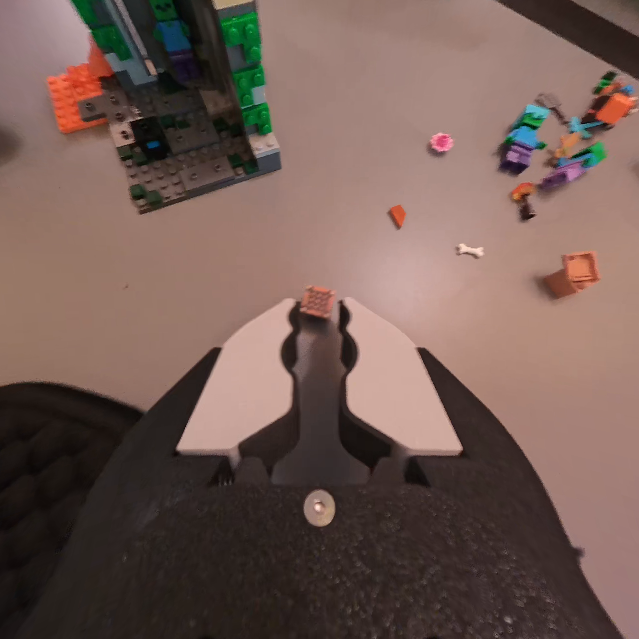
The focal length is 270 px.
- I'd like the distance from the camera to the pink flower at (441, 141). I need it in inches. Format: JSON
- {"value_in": 7.5}
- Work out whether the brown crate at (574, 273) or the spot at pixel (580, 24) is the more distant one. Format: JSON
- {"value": "spot at pixel (580, 24)"}
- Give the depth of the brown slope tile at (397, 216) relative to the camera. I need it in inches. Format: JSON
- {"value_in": 6.8}
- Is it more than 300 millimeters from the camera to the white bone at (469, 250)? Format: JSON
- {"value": false}
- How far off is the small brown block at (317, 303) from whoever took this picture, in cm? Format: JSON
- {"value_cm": 14.7}
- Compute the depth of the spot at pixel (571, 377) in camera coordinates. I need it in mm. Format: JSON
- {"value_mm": 155}
